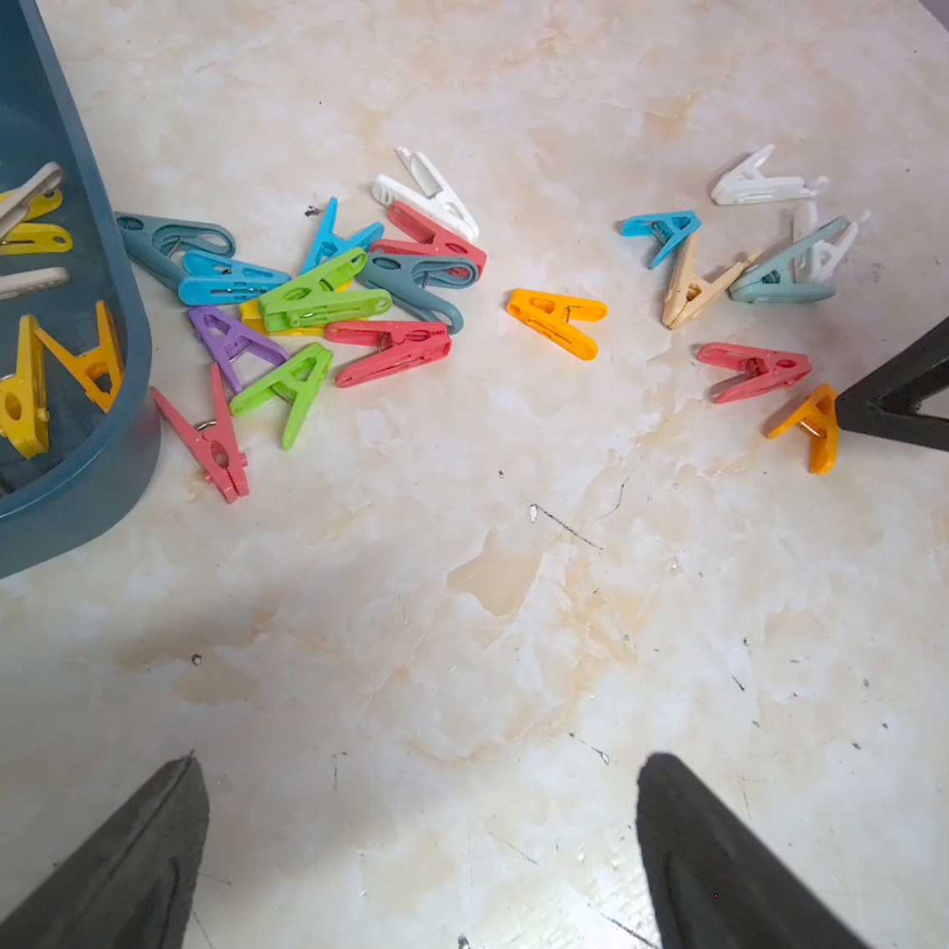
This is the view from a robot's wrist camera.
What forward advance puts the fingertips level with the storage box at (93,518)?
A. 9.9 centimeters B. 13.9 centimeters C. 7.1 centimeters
A. 9.9 centimeters
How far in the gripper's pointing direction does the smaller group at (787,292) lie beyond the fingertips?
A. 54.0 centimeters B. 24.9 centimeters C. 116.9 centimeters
B. 24.9 centimeters
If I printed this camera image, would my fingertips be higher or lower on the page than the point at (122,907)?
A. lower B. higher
B. higher
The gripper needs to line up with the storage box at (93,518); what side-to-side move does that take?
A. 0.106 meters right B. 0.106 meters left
B. 0.106 meters left
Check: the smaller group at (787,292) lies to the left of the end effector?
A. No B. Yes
A. No
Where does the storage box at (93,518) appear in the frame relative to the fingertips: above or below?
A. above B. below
A. above
